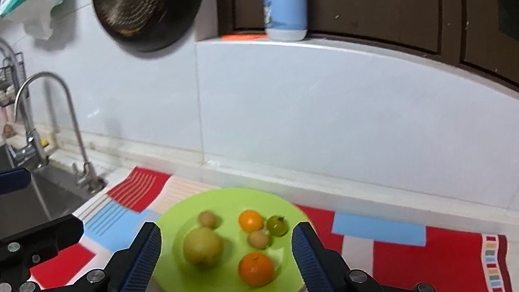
how wide the green fruit seen at (203, 244) is?
4.7 cm
How far apart, point to point, are the green plate seen at (217, 290) and the green fruit seen at (203, 244)?
5.7 cm
Give me the depth of the green fruit seen at (203, 244).
27.5 cm
